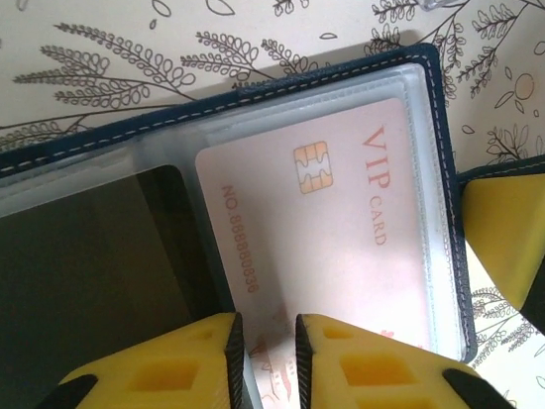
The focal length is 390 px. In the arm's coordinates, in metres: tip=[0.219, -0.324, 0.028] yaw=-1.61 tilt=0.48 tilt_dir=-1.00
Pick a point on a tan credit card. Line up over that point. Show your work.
Tan credit card: at (313, 209)
Where the gripper would land: (268, 328)
Error right in the image ≈ 0.012 m
Error up in the image ≈ 0.029 m
Image right, in the arm's axes = (cos(yaw), sin(yaw)) = (cos(-1.61), sin(-1.61)) = (-0.039, -0.999)
Image up, in the arm's axes = (-sin(yaw), cos(yaw)) = (0.999, -0.039)
Move = error right × image right + error up × image up = 0.012 × (-0.039, -0.999) + 0.029 × (0.999, -0.039) = (0.029, -0.013) m
Target = tip + move = (0.219, -0.324) + (0.029, -0.013) = (0.248, -0.337) m
Distance to move = √(0.029² + (-0.013)²) = 0.032 m
Lined up before the move (within 0.02 m)? 0.032 ≥ 0.02, so no
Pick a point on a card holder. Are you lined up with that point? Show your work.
Card holder: at (95, 241)
Where the gripper would land: (268, 328)
Error right in the image ≈ -0.037 m
Error up in the image ≈ 0.027 m
Image right, in the arm's axes = (cos(yaw), sin(yaw)) = (cos(-1.61), sin(-1.61)) = (-0.039, -0.999)
Image up, in the arm's axes = (-sin(yaw), cos(yaw)) = (0.999, -0.039)
Move = error right × image right + error up × image up = -0.037 × (-0.039, -0.999) + 0.027 × (0.999, -0.039) = (0.028, 0.036) m
Target = tip + move = (0.219, -0.324) + (0.028, 0.036) = (0.247, -0.288) m
Distance to move = √(0.028² + 0.036²) = 0.046 m
Lined up (within 0.02 m)? 0.046 ≥ 0.02, so no
